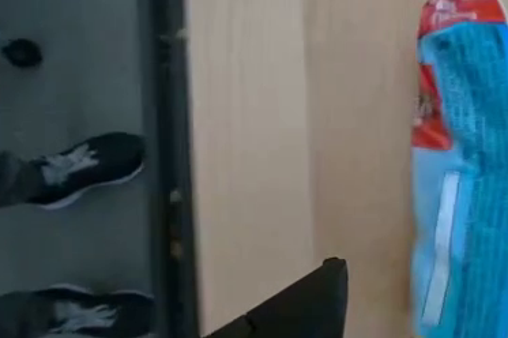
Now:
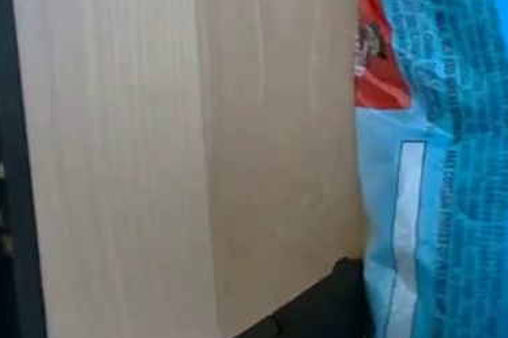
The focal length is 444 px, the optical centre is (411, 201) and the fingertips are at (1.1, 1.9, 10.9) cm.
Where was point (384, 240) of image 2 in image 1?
[429, 239]
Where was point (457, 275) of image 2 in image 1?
[477, 265]
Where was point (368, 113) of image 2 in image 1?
[421, 151]
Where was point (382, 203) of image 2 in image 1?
[428, 214]
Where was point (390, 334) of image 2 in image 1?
[428, 304]
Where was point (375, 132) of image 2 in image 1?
[425, 165]
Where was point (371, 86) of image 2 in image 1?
[424, 134]
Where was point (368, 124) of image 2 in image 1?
[421, 159]
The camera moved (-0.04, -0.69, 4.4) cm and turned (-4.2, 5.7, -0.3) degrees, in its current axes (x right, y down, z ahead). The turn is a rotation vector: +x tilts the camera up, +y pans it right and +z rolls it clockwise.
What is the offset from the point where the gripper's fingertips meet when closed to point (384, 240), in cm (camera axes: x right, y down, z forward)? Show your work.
Same point in image 1: (429, 239)
Lens distortion: small
Corrected for the turn = (429, 239) rotated by (4.2, -5.7, 0.3) degrees = (385, 206)
Parallax in y = 206 - 240 = -34 px
Pixels from centre = 206 - 201 = 5 px
Depth = (focal length * move down - pixels from centre * move ahead) / parallax = (444 * (-0.69) - 5 * 4.4) / (-34) = (-306.36 - 22) / (-34) = -328.36 / (-34) = 9.7 cm
Right of the camera = (x - centre x) * depth / focal length = (384 - 411) * 9.7 / 444 = -0.6 cm
Down from the camera = (y - centre y) * depth / focal length = (240 - 201) * 9.7 / 444 = 0.9 cm
From the fingertips = (right, down, depth) - fingertips = (-0.6, 0.9, 9.7) - (1.1, 1.9, 10.9) = (-1.7, -1.0, -1.2) cm
Is that point where the fingertips would close? maybe
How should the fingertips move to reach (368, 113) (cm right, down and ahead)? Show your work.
Same point in image 1: (421, 151)
Lens distortion: small
Corrected for the turn = (421, 151) rotated by (4.2, -5.7, 0.3) degrees = (377, 117)
Parallax in x = 377 - 368 = 9 px, too small to triangulate
Depth by eye: about 9.0 cm
Right of the camera = (x - centre x) * depth / focal length = (368 - 411) * 9.0 / 444 = -0.9 cm
Down from the camera = (y - centre y) * depth / focal length = (113 - 201) * 9.0 / 444 = -1.8 cm
From the fingertips = (right, down, depth) - fingertips = (-0.9, -1.8, 9.0) - (1.1, 1.9, 10.9) = (-2.0, -3.7, -1.9) cm
Is that point where the fingertips would close? no
